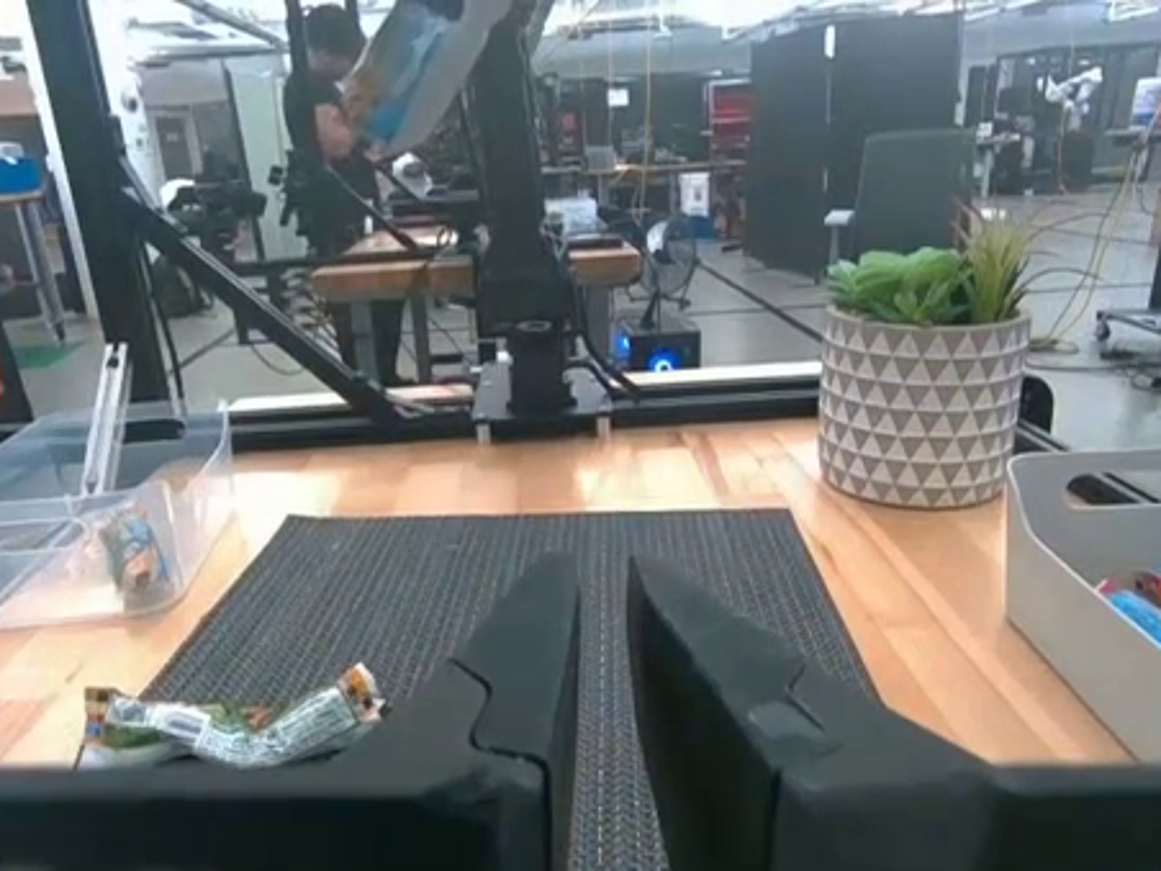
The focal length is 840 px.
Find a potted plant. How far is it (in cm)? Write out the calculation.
Pixel: (928, 322)
Opposite edges: (917, 507), (930, 251)
Apparent size = √((930 - 917)² + (507 - 251)²) = 256 px
True size ≈ 17.2 cm
Distance = focal length · true size / apparent size = 840 · 17.2 / 256 = 56.4 cm
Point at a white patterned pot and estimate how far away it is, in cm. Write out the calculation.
Pixel: (923, 384)
Opposite edges: (920, 507), (925, 327)
Apparent size = √((925 - 920)² + (507 - 327)²) = 180 px
True size ≈ 12.1 cm
Distance = focal length · true size / apparent size = 840 · 12.1 / 180 = 56.5 cm
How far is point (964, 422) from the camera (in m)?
0.53
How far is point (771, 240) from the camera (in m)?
4.38
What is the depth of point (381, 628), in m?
0.47
